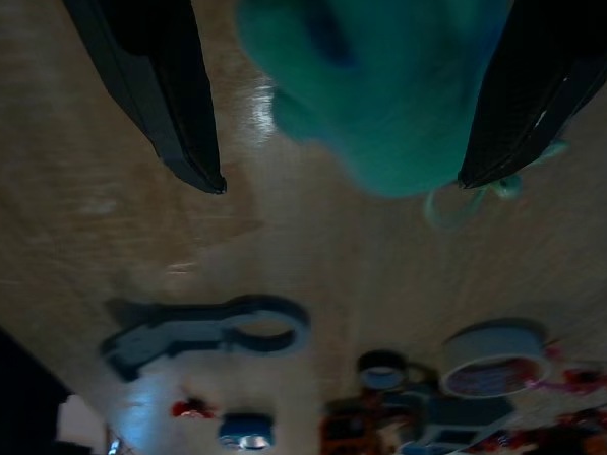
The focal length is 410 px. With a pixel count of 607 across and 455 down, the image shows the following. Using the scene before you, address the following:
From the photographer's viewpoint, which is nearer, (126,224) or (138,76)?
(138,76)

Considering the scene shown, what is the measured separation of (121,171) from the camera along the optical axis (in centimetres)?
23.2

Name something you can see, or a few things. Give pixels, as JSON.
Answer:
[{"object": "teal fob", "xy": [392, 85]}]

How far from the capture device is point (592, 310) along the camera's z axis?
1.154 ft

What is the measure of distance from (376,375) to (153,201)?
29.8cm

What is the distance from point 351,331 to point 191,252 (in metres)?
0.165

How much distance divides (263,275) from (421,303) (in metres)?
0.133

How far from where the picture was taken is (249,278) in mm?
308

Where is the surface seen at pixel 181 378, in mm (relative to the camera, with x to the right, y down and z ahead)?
(-128, 158, 435)

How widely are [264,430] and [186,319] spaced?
0.978ft

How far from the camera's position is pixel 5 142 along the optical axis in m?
0.215

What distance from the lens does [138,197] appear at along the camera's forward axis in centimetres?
24.7

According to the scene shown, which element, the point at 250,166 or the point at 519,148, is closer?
the point at 519,148

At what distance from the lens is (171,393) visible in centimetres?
47.2

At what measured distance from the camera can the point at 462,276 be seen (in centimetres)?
30.9

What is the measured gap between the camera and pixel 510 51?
8.3 centimetres

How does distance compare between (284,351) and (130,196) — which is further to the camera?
(284,351)

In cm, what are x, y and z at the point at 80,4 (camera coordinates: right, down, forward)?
(-3.3, -3.3, 6.1)
